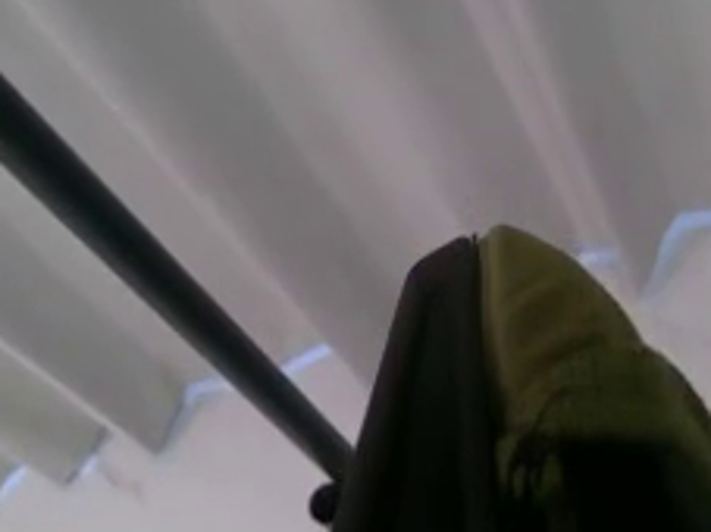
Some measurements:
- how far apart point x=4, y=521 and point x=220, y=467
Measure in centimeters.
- Roughly 40 centimeters
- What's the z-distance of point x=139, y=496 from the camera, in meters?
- Roughly 1.58 meters
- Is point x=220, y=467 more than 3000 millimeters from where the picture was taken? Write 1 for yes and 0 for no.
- 0
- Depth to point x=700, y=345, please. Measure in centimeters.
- Roughly 132 centimeters
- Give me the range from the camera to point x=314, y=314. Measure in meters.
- Roughly 1.40 meters
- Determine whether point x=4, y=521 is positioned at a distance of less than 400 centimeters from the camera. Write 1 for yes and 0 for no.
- 1
